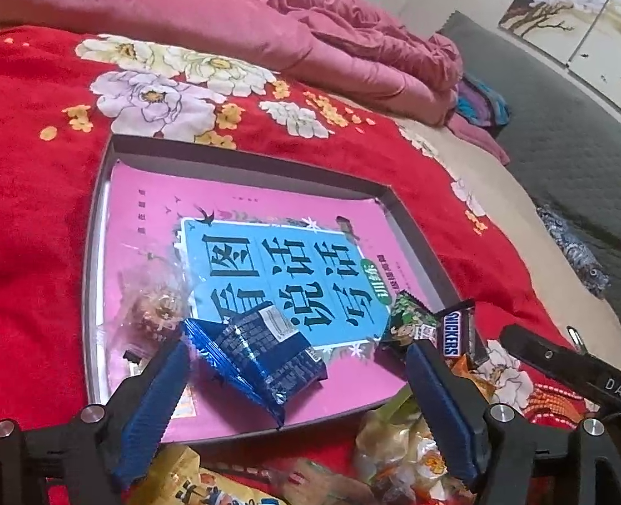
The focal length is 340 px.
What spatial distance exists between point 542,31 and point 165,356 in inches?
91.25

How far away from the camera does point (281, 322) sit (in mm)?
196

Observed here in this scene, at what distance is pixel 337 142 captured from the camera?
0.428 metres

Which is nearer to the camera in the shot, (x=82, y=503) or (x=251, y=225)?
(x=82, y=503)

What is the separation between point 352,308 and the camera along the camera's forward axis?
27.0 cm

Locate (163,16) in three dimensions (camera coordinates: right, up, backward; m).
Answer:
(-0.237, 0.386, -0.426)

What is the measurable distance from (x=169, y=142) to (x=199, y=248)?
9.6cm

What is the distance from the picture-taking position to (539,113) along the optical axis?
51.71 inches

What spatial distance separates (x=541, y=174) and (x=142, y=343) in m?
1.654

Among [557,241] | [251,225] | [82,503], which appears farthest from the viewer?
[557,241]

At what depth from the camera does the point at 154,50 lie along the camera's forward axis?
0.394 metres

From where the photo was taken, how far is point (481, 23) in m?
1.726

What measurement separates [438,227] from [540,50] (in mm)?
1893

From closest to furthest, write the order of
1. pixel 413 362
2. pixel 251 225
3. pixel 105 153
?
pixel 413 362
pixel 105 153
pixel 251 225

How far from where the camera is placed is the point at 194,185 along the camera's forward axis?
27.3 centimetres

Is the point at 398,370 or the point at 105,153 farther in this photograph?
the point at 398,370

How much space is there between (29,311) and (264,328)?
0.139m

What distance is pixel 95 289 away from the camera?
16.9cm

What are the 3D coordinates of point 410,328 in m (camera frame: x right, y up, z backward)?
(0.078, -0.059, -0.255)

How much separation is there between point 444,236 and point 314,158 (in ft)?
0.634

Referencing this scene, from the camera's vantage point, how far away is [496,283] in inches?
16.45

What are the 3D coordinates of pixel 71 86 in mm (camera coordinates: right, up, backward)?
(-255, 179, -271)
